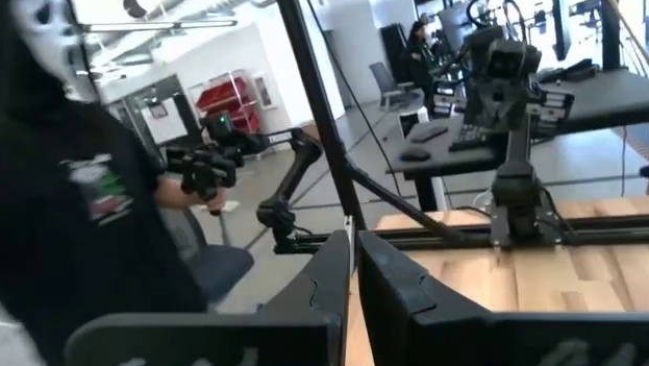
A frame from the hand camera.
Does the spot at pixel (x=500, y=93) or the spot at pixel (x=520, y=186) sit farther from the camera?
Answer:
the spot at pixel (x=520, y=186)
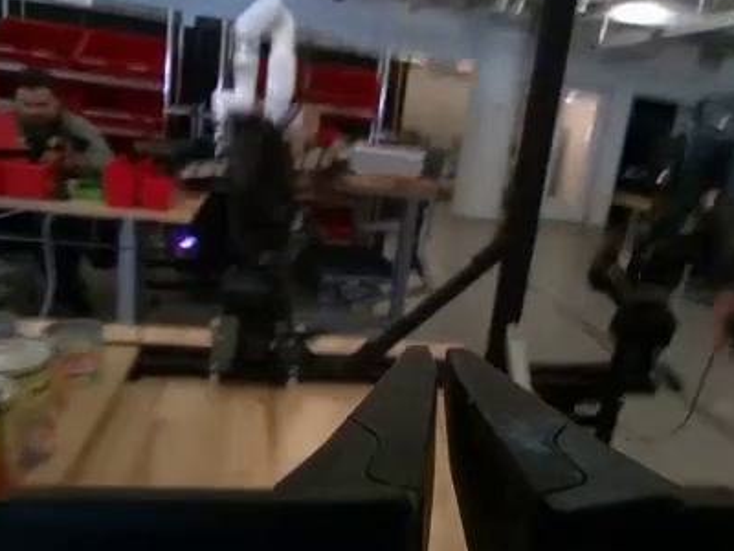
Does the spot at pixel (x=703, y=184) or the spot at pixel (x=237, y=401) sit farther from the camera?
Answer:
the spot at pixel (x=703, y=184)
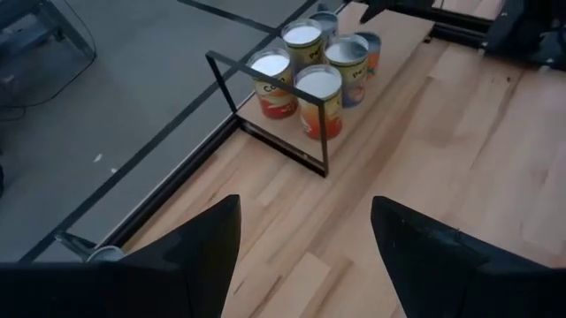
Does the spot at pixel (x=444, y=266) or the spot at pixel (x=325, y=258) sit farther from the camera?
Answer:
the spot at pixel (x=325, y=258)
